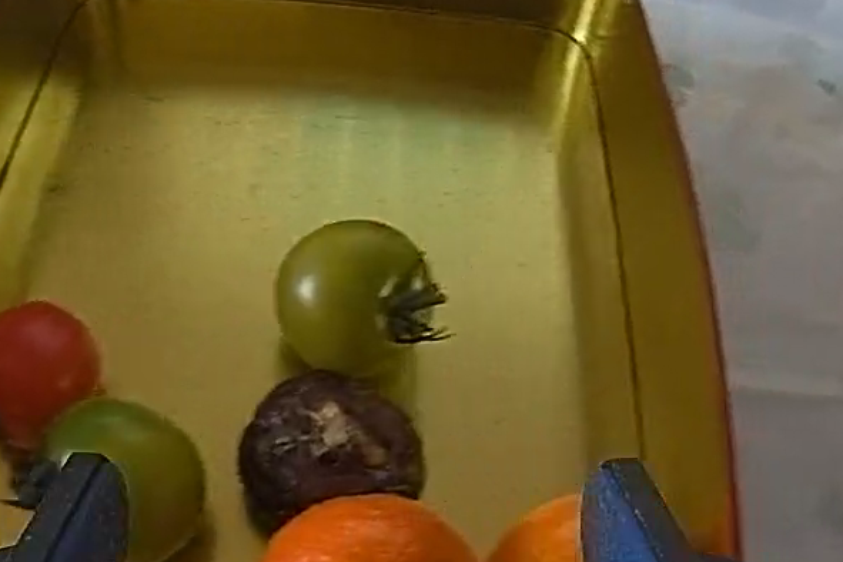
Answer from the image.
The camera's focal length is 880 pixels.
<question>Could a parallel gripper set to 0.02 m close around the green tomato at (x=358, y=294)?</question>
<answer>No</answer>
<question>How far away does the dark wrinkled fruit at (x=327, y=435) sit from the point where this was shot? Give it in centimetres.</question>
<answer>16.9 cm</answer>
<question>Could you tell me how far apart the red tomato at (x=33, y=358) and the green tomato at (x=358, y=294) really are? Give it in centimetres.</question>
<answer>7.2 cm</answer>
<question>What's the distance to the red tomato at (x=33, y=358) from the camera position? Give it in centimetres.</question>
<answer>17.8 cm</answer>
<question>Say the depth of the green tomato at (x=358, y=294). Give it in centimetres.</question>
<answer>18.8 cm</answer>
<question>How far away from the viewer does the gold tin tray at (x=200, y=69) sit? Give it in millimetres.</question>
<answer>269 mm</answer>
